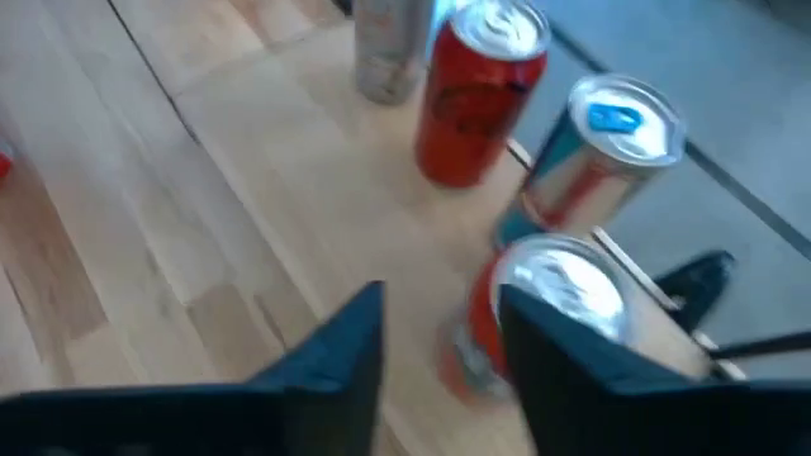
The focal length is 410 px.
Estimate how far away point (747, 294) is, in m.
1.301
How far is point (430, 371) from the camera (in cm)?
25.7
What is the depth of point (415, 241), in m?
0.295
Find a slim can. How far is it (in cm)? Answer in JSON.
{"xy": [615, 141], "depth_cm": 17.7}
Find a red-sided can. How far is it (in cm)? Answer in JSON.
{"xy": [488, 62], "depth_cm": 20.8}
